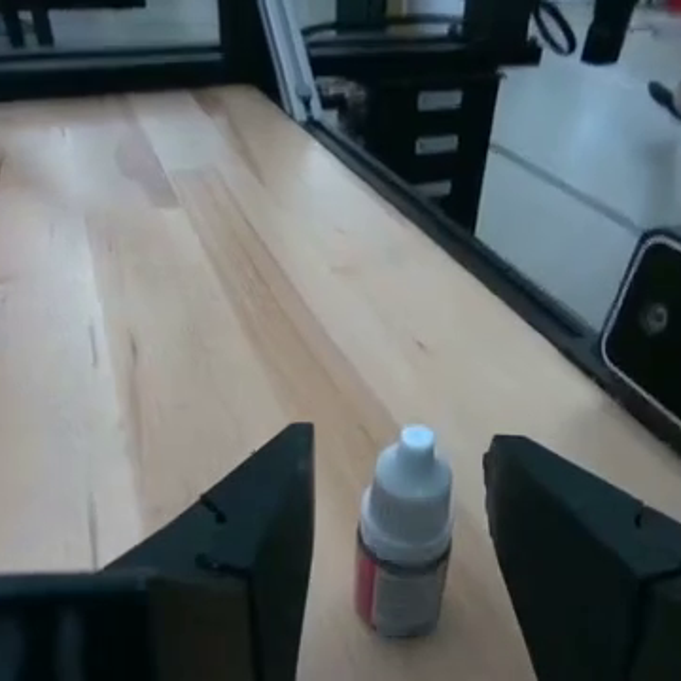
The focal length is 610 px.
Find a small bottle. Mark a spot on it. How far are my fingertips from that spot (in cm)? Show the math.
Where the fingertips would meet: at (408, 453), depth ≈ 11.0 cm
Small bottle: at (407, 494), depth ≈ 10.5 cm
Forward = object depth − fingertip depth = 10.5 − 11.0 = -0.5 cm
Right of the fingertips ≈ -0.1 cm
Down from the fingertips ≈ 0.6 cm
Total distance = √(forward² + right² + down²) = √((-0.5)² + (-0.1)² + 0.6²) = 0.8 cm
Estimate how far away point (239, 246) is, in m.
0.262
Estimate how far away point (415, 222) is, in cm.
28.7
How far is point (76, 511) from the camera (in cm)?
14.8
